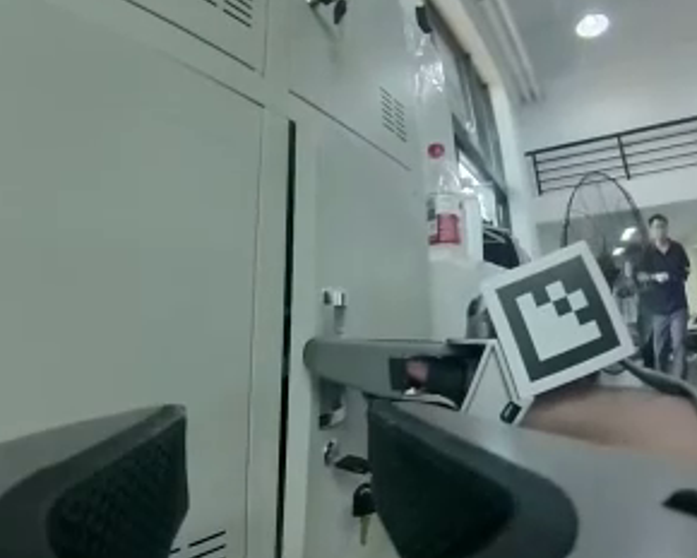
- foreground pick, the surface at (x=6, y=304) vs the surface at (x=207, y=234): surface at (x=6, y=304)
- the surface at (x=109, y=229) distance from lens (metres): 0.166
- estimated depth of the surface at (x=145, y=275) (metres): 0.183
